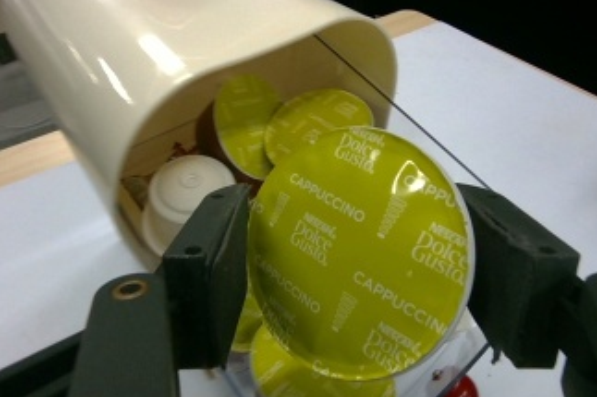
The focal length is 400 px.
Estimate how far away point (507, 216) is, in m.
0.085
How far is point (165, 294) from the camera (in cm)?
6.5
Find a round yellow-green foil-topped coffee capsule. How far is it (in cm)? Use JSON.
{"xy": [363, 253], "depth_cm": 8.7}
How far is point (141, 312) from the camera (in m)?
0.061
